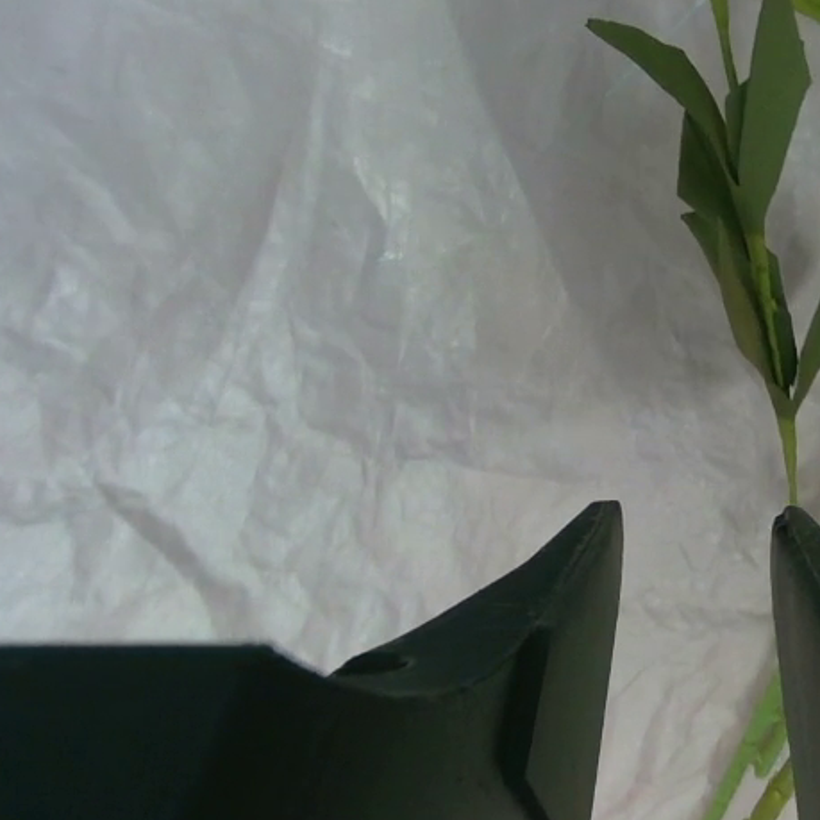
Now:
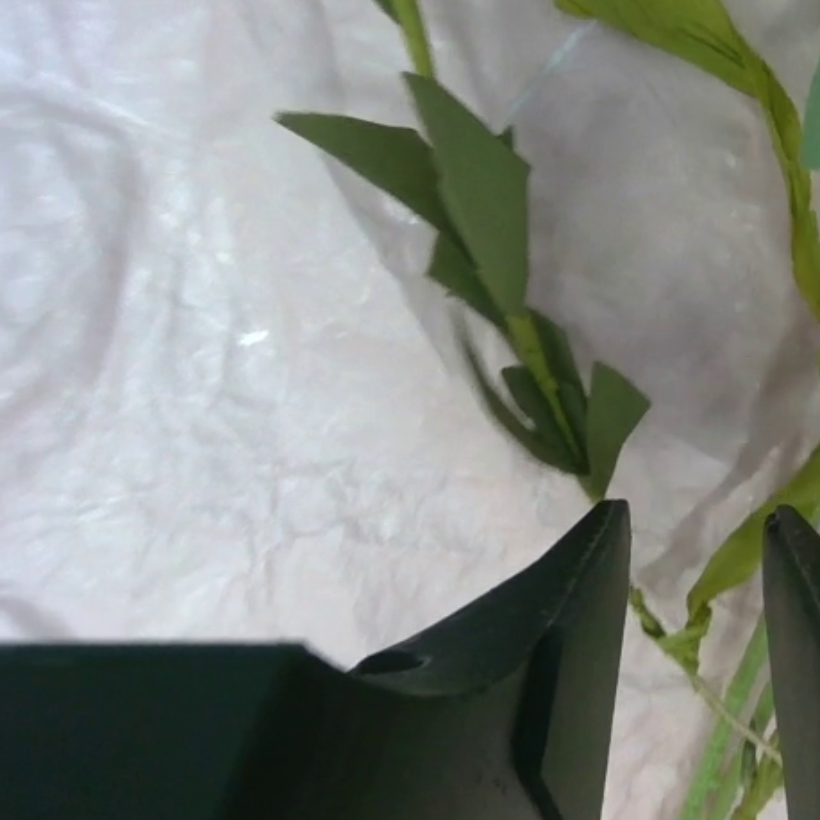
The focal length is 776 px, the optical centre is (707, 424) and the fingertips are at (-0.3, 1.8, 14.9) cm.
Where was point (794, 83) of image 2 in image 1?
out of view
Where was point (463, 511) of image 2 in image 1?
[564, 442]
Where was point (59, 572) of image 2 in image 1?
[184, 485]
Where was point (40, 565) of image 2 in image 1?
[166, 476]
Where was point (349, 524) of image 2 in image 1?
[456, 449]
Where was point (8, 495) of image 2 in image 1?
[146, 402]
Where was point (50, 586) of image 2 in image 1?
[174, 499]
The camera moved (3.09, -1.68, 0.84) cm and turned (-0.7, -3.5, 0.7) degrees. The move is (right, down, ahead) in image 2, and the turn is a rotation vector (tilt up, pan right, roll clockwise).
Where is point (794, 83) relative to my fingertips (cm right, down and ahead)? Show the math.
Same point in image 1: out of view, so can't triangulate
Depth by eye ≈ 13.4 cm
Right of the camera = (x − centre x) × depth / focal length = (794 − 707) × 13.4 / 776 = 1.5 cm
Down from the camera = (y − centre y) × depth / focal length = (83 − 424) × 13.4 / 776 = -5.9 cm
Offset = (right, down, depth) − fingertips = (1.5, -5.9, 13.4) − (-0.3, 1.8, 14.9) = (1.8, -7.7, -1.5) cm
Is that point where the fingertips would close? no
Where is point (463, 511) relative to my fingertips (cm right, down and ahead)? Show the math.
Same point in image 1: (564, 442)
Lens distortion: small
Corrected for the turn = (564, 442) rotated by (0.7, 3.5, -0.7) degrees = (613, 434)
Disparity in x = 613 − 463 = 150 px
Pixels from centre = 613 − 707 = -94 px
Depth = (focal length × move right − pixels from centre × move ahead) / disparity = (776 × 3.09 − (-94) × 0.84) / 150 = (2397.84 − (-78.96)) / 150 = 2476.8 / 150 = 16.5 cm
Right of the camera = (x − centre x) × depth / focal length = (463 − 707) × 16.5 / 776 = -5.2 cm
Down from the camera = (y − centre y) × depth / focal length = (511 − 424) × 16.5 / 776 = 1.8 cm
Offset = (right, down, depth) − fingertips = (-5.2, 1.8, 16.5) − (-0.3, 1.8, 14.9) = (-4.9, 0.0, 1.6) cm
Is that point where the fingertips would close? maybe
